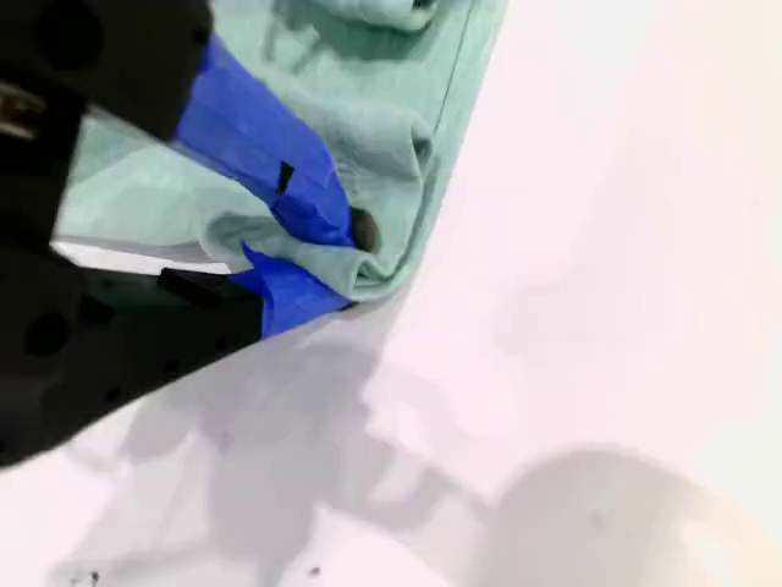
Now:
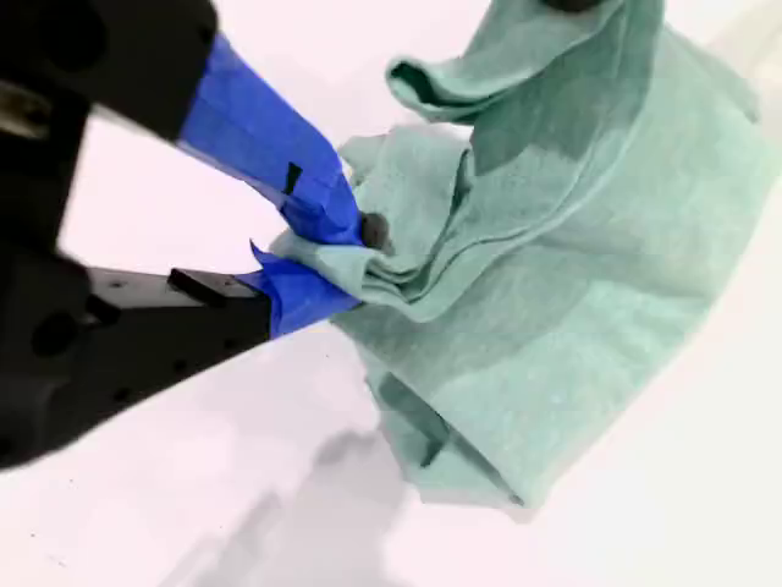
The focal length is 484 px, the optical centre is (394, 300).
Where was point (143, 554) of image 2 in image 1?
out of view
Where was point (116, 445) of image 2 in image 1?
out of view
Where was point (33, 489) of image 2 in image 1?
out of view
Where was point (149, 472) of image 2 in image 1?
out of view
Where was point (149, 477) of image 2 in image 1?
out of view
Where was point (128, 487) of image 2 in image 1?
out of view
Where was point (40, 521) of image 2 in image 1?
out of view
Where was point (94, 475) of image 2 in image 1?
out of view
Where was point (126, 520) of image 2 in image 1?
out of view
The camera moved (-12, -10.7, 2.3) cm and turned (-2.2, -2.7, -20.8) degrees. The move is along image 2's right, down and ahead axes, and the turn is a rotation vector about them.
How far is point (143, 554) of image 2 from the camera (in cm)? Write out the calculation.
Match in image 1: out of view, so can't triangulate
Depth by eye: about 21.6 cm
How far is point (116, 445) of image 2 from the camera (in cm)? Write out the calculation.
Match in image 1: out of view, so can't triangulate
Depth by eye: about 24.3 cm
